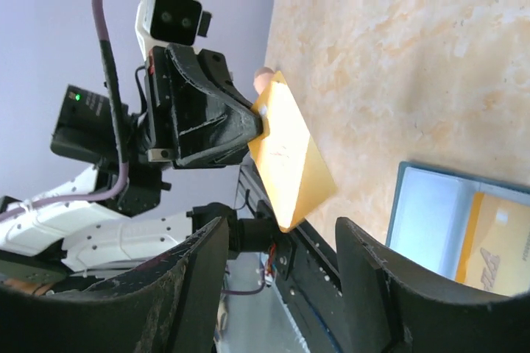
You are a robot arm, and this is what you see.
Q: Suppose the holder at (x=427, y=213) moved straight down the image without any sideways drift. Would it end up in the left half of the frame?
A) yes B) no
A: B) no
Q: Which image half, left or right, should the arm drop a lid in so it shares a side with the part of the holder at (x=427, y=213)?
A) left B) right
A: B) right
